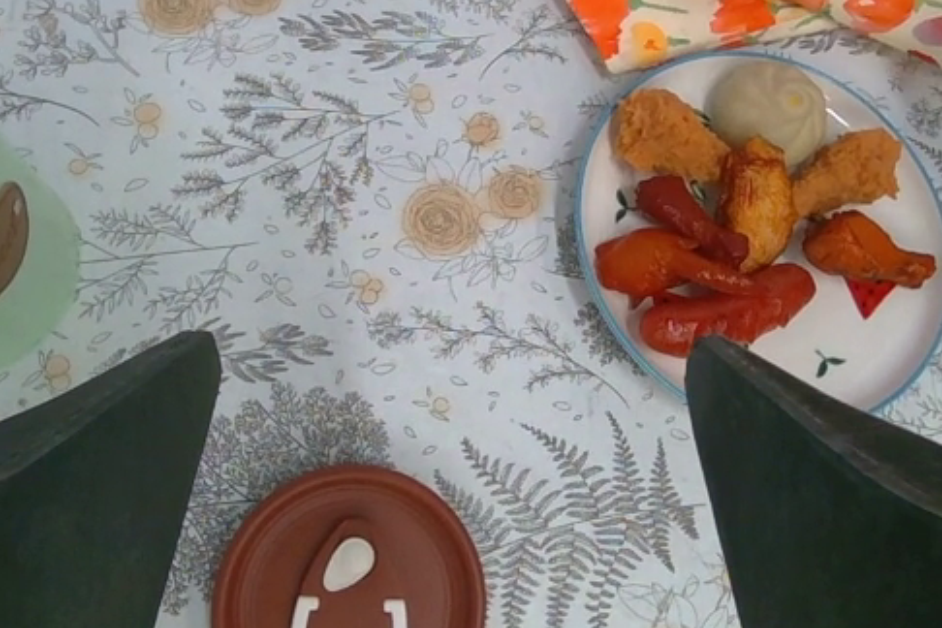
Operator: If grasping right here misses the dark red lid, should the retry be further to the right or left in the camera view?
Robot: Left
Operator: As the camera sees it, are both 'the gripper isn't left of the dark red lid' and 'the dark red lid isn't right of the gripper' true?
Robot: Yes
